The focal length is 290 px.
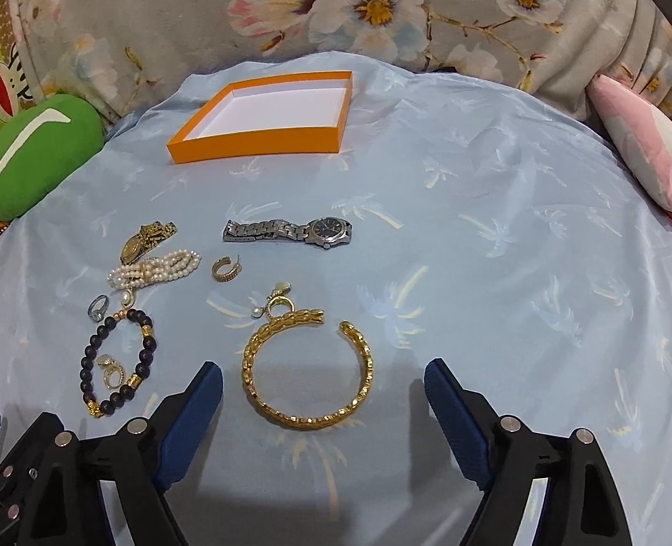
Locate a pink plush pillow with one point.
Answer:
[642,145]

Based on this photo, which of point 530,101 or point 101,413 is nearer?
point 101,413

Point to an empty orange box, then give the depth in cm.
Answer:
(266, 112), 37.1 cm

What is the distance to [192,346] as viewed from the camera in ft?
0.451

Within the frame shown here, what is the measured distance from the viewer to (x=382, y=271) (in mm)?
169

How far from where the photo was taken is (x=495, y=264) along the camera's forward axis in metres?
0.170

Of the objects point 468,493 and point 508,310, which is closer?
point 468,493

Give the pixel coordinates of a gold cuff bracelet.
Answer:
[307,373]

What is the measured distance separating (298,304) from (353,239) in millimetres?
60

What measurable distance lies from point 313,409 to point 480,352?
8.5cm

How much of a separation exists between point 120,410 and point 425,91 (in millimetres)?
521

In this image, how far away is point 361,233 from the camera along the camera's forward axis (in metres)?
0.193

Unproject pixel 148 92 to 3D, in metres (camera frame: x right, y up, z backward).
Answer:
(-0.389, 0.392, -0.437)

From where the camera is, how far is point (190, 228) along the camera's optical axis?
20.7cm

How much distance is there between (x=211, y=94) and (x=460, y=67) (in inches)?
19.00

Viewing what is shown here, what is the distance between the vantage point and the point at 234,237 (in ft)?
0.624

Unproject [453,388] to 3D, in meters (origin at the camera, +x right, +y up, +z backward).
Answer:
(0.041, -0.039, -0.089)

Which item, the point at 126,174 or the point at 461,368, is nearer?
the point at 461,368

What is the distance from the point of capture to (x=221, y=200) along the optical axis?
0.758 feet

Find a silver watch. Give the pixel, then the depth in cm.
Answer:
(286, 230), 18.8 cm

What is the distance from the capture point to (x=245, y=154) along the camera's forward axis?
28.9cm
